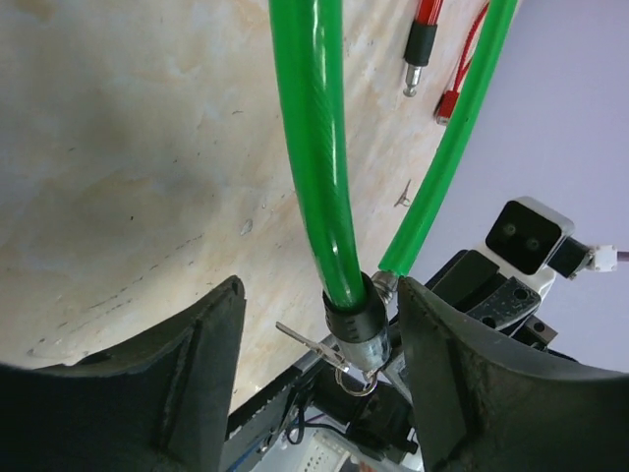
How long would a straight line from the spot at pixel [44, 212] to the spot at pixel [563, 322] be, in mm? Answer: About 791 millimetres
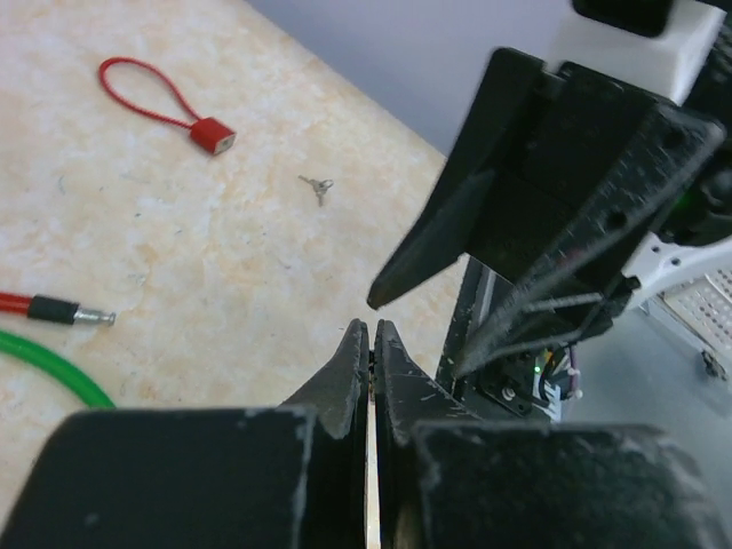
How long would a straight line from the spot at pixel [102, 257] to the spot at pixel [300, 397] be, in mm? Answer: About 316 millimetres
